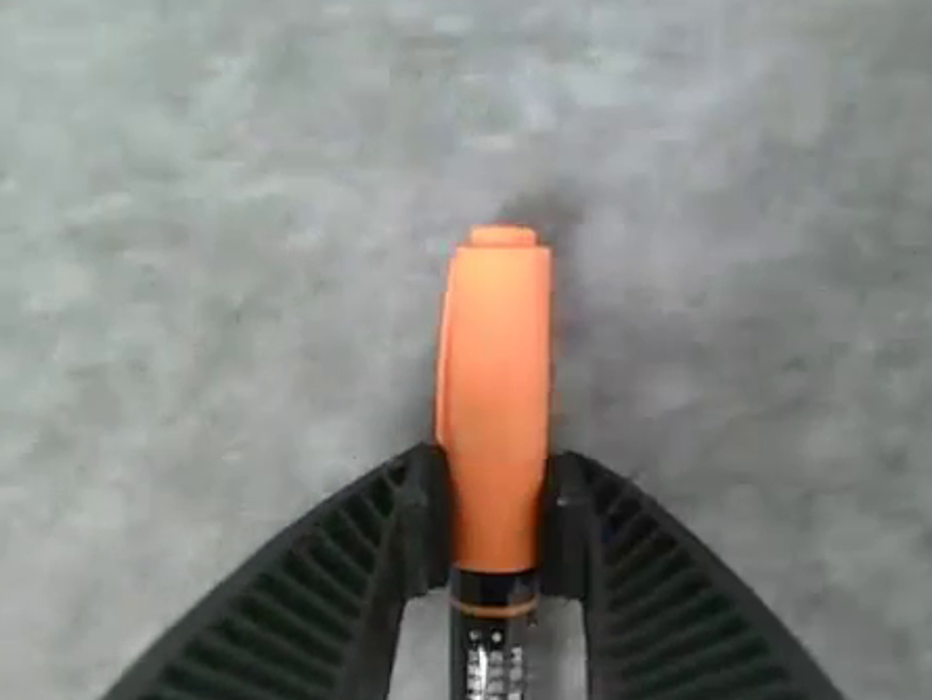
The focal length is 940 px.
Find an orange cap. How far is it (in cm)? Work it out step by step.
Position in the image: (493, 386)
Edges: (493, 227), (493, 571)
Apparent span = 571 - 227 = 344 px
Actual span ~ 4.3 cm
Depth = focal length * actual span / apparent span = 940 * 4.3 / 344 = 11.8 cm
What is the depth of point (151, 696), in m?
0.08
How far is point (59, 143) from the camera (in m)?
0.12
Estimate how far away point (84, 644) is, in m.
0.12
